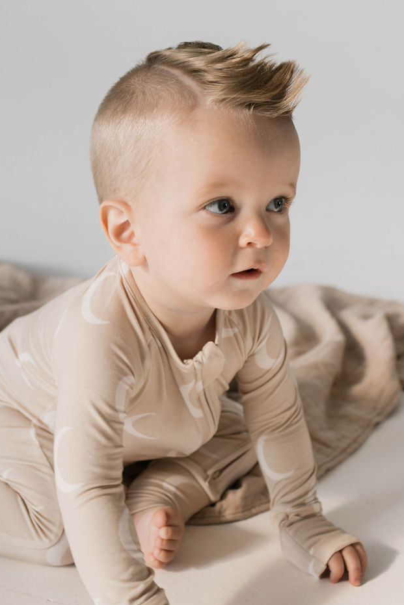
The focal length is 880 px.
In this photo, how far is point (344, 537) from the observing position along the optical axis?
3.26 ft

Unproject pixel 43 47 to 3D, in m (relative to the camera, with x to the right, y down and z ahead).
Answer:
(-0.35, -0.57, 1.91)

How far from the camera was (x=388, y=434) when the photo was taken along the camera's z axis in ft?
4.48

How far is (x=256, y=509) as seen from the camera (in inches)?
45.1

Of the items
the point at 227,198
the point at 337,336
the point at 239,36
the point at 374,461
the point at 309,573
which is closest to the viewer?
the point at 227,198

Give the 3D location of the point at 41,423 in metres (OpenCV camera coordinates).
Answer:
(-0.20, 0.15, 1.10)

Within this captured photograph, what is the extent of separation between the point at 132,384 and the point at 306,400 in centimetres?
52

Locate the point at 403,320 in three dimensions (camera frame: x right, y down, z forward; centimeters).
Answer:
(38, 3, 167)

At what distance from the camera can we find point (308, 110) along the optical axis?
191 centimetres

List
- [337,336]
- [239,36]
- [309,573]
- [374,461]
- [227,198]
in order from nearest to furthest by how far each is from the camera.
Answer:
[227,198], [309,573], [374,461], [337,336], [239,36]

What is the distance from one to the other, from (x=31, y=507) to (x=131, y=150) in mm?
459

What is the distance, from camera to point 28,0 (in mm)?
1882

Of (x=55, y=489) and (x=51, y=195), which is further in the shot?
(x=51, y=195)

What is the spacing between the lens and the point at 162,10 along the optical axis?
1873mm

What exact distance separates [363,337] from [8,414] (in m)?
0.73

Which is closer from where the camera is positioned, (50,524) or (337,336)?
(50,524)

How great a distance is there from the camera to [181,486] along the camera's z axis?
1.10 metres

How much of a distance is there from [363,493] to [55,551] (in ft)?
1.37

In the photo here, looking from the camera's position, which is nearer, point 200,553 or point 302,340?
point 200,553

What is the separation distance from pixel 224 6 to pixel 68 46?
35cm

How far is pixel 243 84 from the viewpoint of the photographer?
32.0 inches

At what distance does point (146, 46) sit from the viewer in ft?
6.21

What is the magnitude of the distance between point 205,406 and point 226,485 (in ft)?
0.63
